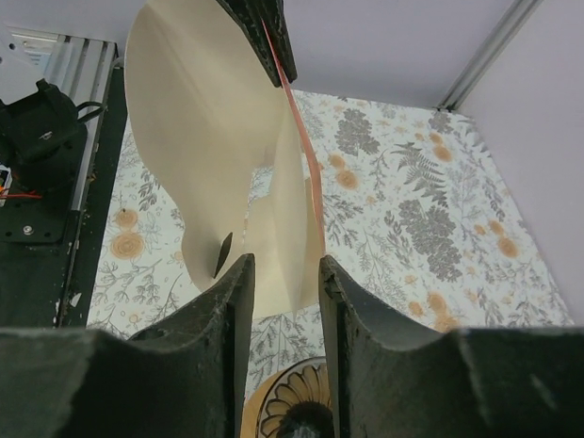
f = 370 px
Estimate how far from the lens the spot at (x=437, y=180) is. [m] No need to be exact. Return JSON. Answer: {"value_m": 0.68}
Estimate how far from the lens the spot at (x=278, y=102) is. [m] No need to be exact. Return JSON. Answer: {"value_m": 0.23}
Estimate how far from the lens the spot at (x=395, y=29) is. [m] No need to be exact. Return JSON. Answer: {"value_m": 0.71}
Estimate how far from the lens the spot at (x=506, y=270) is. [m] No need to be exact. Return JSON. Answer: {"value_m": 0.60}
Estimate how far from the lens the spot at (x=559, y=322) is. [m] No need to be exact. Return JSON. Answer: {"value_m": 0.57}
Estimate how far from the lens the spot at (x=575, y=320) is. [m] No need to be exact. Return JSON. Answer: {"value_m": 0.58}
